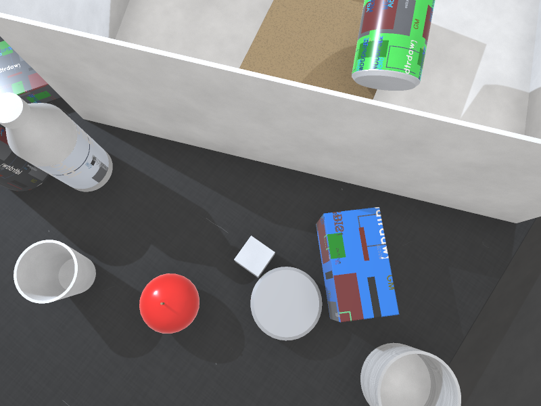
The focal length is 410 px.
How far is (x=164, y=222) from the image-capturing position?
539 millimetres

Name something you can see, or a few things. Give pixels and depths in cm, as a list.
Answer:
- can [286,303]: 48.6 cm
- cup [52,272]: 50.6 cm
- box [356,265]: 46.0 cm
- bottle [54,143]: 41.7 cm

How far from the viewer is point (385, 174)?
493mm

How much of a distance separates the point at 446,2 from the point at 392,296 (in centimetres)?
45.3

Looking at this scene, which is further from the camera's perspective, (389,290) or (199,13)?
(199,13)

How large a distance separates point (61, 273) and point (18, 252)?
6.4 cm

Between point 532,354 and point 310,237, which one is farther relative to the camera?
point 532,354

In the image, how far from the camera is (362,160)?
0.467m

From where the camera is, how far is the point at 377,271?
459mm

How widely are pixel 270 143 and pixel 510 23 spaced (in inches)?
16.72

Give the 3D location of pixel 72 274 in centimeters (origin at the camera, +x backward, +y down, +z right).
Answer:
(-51.8, 8.9, -24.8)

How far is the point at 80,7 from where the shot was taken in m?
0.492

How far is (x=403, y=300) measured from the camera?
20.61 inches

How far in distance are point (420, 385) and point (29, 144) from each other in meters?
0.508

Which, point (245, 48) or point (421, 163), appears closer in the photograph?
point (421, 163)

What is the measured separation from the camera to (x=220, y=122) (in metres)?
0.461

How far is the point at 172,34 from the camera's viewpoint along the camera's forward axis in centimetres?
59.6

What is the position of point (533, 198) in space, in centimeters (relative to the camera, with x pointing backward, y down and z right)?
(-45.2, -0.5, 28.8)
